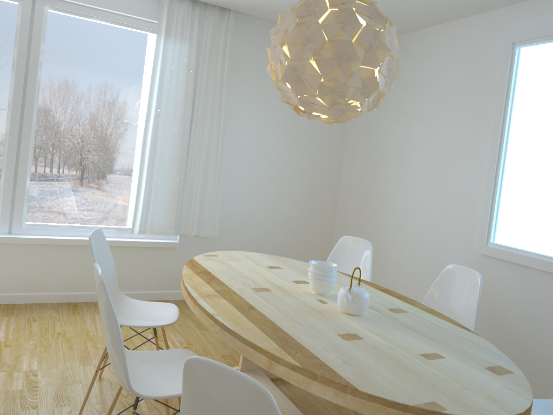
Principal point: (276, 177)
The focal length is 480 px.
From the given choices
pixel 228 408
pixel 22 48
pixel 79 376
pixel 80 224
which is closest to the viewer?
pixel 228 408

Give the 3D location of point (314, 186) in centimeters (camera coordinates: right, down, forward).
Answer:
(40, 10, 501)

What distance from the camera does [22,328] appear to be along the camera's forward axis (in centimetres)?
337

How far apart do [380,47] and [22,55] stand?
119 inches

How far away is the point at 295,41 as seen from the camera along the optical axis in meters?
2.06

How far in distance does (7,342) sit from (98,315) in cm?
75

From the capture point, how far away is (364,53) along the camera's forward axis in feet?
6.69

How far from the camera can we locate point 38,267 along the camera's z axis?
3.89 metres

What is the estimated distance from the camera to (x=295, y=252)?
4974mm

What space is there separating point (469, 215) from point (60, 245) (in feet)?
10.7

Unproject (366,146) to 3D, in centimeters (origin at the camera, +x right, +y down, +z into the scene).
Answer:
(90, -31, 480)

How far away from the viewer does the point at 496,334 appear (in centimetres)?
332

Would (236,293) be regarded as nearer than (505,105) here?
Yes

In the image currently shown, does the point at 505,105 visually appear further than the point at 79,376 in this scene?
Yes

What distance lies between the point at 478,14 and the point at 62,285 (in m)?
4.00

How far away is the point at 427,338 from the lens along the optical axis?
6.49 ft

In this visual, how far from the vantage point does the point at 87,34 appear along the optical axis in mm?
3997

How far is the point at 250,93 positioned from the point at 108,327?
319cm

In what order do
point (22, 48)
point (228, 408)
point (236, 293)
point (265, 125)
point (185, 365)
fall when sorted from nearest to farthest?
point (228, 408) → point (185, 365) → point (236, 293) → point (22, 48) → point (265, 125)

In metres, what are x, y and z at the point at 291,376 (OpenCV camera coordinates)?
(0.05, 0.65, 1.57)

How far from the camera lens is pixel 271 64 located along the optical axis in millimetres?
2274

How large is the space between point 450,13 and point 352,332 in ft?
9.35

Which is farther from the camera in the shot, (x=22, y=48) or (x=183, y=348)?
(x=22, y=48)
